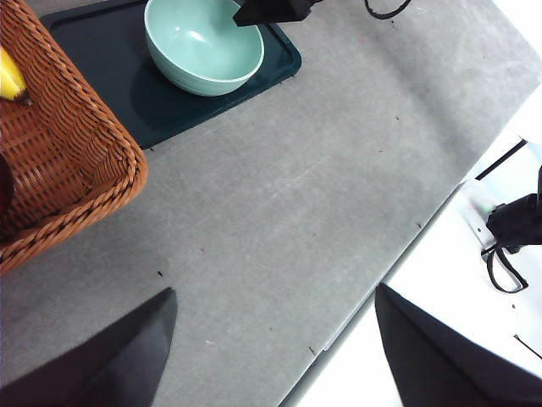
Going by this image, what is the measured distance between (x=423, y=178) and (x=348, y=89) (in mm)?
160

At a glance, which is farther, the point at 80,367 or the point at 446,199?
the point at 446,199

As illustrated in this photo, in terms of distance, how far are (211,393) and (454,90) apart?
1.925 ft

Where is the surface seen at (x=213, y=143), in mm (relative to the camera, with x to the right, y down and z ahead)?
(-68, -64, 409)

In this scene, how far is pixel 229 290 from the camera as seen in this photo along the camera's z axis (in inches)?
14.02

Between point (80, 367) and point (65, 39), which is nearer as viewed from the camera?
point (80, 367)

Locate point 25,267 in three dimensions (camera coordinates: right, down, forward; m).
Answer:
(-0.193, 0.049, 0.297)

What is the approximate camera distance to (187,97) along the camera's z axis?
414 mm

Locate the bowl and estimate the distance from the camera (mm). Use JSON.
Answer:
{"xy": [204, 47], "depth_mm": 441}

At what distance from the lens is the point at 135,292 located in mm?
322

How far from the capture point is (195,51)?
1.436ft

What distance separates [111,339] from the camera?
8.9 centimetres

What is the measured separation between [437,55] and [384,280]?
435mm

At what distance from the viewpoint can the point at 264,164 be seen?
42.5 centimetres

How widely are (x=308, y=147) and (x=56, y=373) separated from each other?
1.332ft

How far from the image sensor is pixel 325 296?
39.5cm

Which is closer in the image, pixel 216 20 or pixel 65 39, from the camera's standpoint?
pixel 65 39

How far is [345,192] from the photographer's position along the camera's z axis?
459 millimetres
